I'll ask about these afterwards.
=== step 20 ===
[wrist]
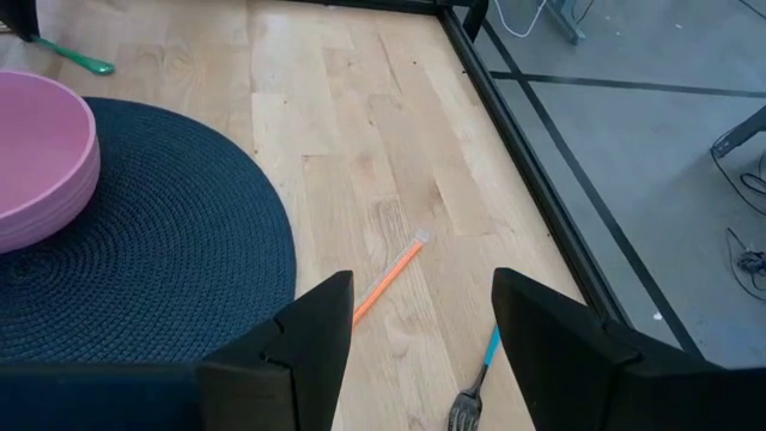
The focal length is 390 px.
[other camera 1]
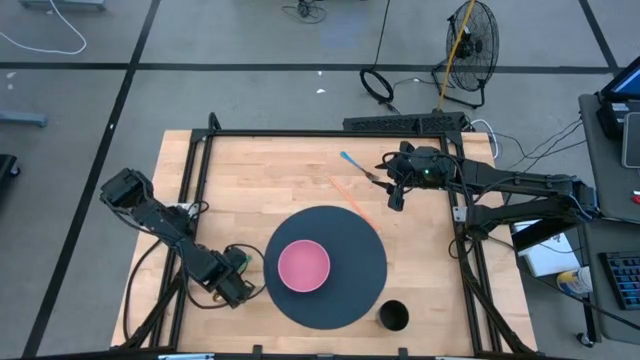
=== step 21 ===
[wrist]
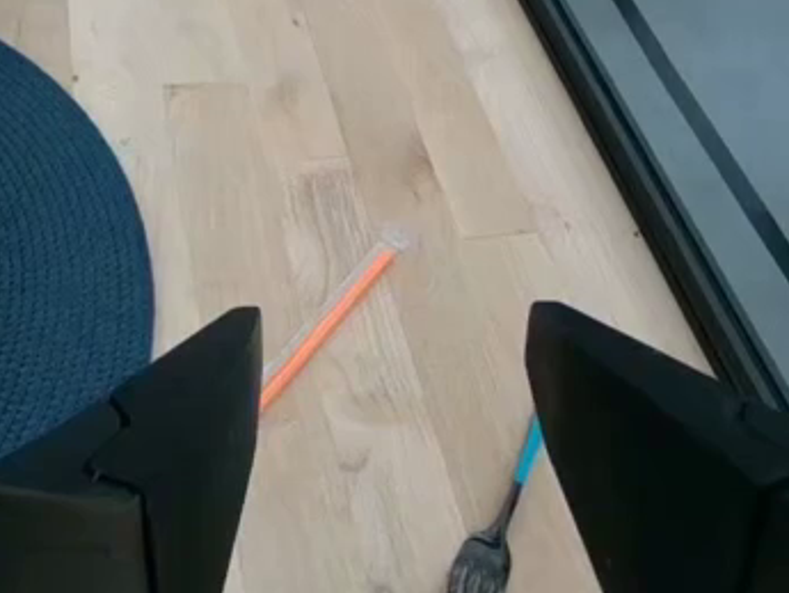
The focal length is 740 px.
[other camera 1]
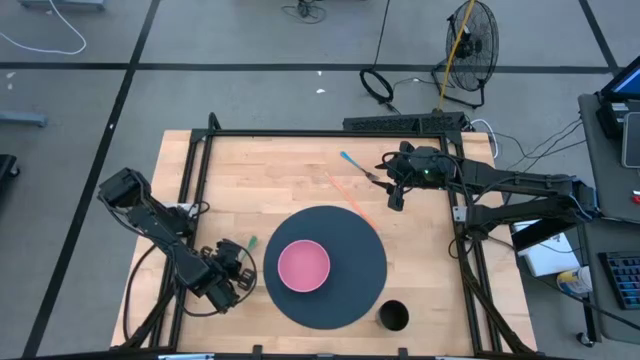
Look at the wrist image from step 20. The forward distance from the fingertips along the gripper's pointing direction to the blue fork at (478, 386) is 144 millimeters.
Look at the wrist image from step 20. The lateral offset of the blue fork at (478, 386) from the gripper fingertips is 64 millimeters right.
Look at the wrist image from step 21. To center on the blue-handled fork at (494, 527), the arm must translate right.
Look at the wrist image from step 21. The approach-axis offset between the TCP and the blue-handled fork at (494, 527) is 144 millimeters.
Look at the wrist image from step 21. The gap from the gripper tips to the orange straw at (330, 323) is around 239 millimeters.
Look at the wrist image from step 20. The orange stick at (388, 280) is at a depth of 345 millimeters.
